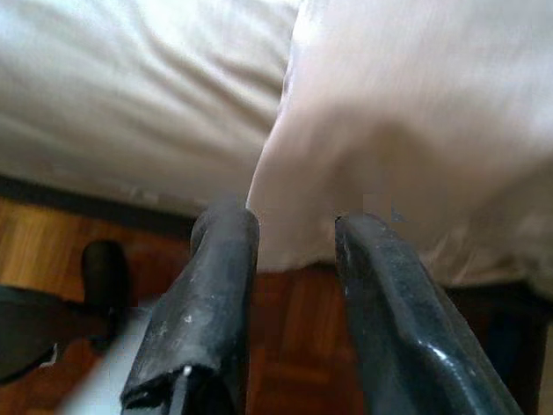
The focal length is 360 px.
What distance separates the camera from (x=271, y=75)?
0.198 metres

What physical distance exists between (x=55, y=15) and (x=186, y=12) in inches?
3.48

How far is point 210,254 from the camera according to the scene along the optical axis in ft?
0.219

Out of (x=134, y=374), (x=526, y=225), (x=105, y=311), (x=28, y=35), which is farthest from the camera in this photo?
(x=105, y=311)

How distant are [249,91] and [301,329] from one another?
1.940 feet

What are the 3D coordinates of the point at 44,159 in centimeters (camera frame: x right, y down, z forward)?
(-19.0, -3.9, 28.6)

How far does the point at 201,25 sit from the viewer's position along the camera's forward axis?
8.31 inches

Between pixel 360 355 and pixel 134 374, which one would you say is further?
pixel 360 355

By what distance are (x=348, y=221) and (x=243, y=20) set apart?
159mm

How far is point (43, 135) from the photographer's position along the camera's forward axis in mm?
261

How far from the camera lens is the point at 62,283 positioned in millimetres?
647

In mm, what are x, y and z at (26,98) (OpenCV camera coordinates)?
(-170, -75, 238)

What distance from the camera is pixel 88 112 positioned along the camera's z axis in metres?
0.244

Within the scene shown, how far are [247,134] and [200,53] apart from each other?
0.058 m

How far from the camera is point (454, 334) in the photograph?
57mm

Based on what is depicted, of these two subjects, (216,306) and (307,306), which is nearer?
(216,306)

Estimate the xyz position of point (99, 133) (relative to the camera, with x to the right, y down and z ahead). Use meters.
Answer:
(-0.129, -0.054, 0.254)

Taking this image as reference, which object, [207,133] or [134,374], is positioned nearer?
[134,374]

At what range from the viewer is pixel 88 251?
644 mm

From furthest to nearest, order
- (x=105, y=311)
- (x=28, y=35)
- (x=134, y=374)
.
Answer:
1. (x=105, y=311)
2. (x=28, y=35)
3. (x=134, y=374)

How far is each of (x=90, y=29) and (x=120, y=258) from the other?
20.05 inches

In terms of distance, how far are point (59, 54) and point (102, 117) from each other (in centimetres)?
4.5

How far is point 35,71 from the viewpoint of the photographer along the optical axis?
0.229 metres
